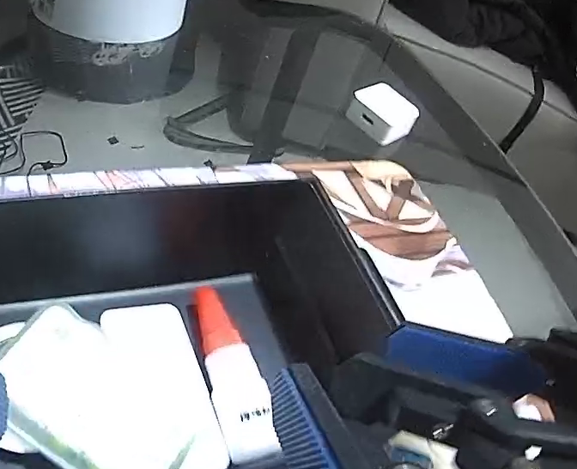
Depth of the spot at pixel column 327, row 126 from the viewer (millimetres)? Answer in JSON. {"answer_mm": 425}
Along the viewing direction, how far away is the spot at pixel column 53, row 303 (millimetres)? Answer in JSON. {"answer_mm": 224}
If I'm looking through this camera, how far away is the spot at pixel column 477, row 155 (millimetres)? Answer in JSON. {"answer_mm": 499}
